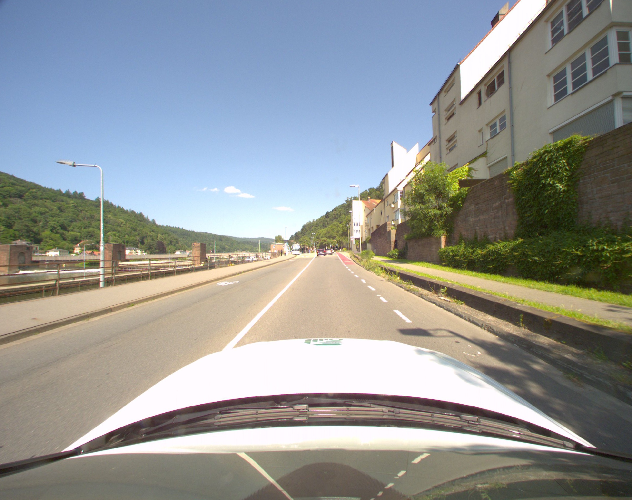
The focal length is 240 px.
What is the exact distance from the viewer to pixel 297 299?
7483 mm

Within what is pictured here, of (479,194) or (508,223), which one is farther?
(479,194)

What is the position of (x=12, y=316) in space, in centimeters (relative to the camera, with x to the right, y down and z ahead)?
(-723, 157, 555)

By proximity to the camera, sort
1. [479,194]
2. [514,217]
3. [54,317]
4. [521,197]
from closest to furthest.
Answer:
[54,317], [521,197], [514,217], [479,194]

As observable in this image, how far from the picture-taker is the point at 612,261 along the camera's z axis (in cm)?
618

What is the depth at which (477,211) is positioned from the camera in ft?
42.8

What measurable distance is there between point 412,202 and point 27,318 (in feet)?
57.6

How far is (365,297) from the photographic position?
7.58m

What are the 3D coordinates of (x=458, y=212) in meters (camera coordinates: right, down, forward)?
(8.68, -2.22, 14.86)

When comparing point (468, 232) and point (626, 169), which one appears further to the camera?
point (468, 232)

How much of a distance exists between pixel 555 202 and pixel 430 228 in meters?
8.51

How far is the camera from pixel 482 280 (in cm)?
880

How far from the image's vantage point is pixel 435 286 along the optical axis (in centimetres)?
761

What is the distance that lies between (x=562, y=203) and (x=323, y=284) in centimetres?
912

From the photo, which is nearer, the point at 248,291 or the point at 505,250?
the point at 248,291

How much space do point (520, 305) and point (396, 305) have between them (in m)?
2.69

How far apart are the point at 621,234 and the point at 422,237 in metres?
11.7

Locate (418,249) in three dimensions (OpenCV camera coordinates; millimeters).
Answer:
(8056, 101, 19427)

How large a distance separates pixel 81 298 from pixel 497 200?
673 inches

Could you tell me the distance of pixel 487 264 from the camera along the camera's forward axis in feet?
35.8

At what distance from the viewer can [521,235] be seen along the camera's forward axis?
9885 millimetres

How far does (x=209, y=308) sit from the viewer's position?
21.5ft

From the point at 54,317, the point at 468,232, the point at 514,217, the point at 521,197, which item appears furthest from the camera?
the point at 468,232
